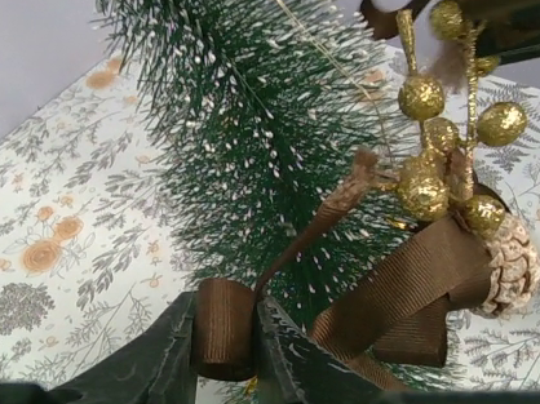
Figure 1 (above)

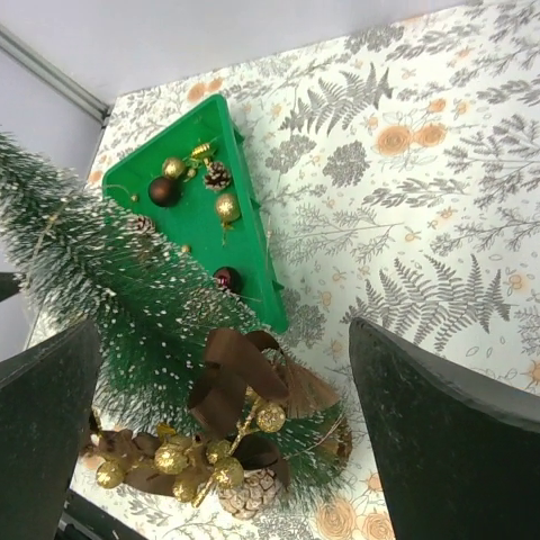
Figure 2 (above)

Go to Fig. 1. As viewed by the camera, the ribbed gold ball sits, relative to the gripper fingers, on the right.
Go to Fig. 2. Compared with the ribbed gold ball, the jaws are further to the right in the image.
